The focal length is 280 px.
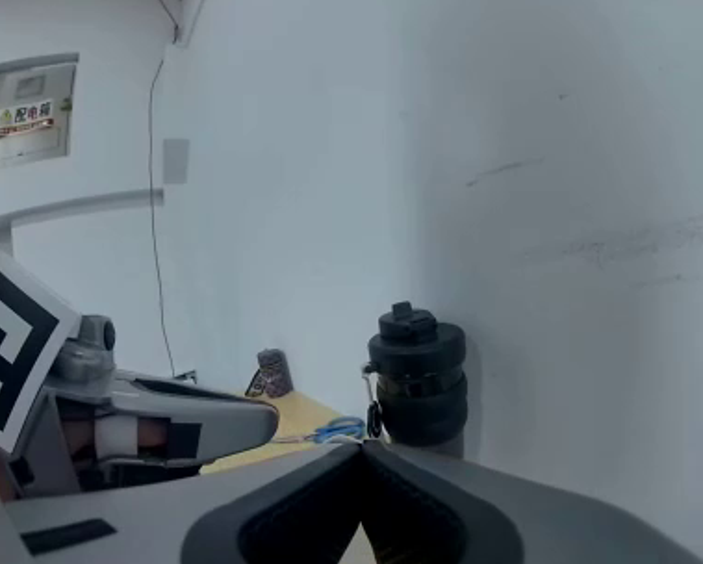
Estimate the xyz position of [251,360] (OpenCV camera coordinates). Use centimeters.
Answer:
(-27.8, 21.5, 73.3)

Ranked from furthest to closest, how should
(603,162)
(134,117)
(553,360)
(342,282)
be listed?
(134,117)
(342,282)
(553,360)
(603,162)

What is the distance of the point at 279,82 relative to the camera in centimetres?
42.2

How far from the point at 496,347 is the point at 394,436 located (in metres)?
0.12

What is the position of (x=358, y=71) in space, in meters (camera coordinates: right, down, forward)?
(0.007, -0.247, 0.289)

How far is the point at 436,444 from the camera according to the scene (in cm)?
21.2

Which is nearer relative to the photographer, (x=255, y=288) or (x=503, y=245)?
(x=503, y=245)

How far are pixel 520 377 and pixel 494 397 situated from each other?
0.119 feet

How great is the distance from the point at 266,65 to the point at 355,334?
51.1cm

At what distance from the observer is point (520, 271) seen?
0.20 metres

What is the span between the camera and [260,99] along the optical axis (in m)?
0.48

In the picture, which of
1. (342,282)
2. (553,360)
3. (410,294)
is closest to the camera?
(553,360)

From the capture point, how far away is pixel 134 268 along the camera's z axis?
1.00 m

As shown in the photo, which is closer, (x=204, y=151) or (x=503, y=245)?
(x=503, y=245)

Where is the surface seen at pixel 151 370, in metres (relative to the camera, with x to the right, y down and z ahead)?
(-0.842, 0.356, 1.003)

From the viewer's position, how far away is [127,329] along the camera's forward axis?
964 millimetres

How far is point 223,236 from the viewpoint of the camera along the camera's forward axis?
75.9 cm

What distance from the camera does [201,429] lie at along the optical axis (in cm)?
12.3

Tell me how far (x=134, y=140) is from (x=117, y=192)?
238 millimetres

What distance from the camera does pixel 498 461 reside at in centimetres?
23.3

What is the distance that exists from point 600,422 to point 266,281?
0.57 m

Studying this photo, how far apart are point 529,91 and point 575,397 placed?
0.24 meters

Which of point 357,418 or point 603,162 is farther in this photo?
point 357,418
